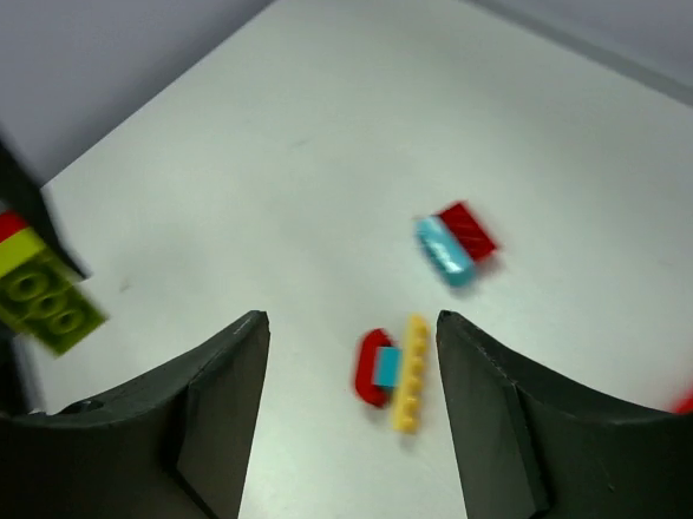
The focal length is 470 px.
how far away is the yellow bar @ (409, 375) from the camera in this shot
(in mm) 370 mm.
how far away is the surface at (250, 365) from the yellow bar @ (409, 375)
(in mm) 264 mm.
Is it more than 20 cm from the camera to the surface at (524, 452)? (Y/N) N.
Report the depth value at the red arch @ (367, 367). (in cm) 38.4 cm.
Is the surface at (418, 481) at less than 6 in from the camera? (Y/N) N.
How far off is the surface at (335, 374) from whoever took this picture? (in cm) 42.3 cm.
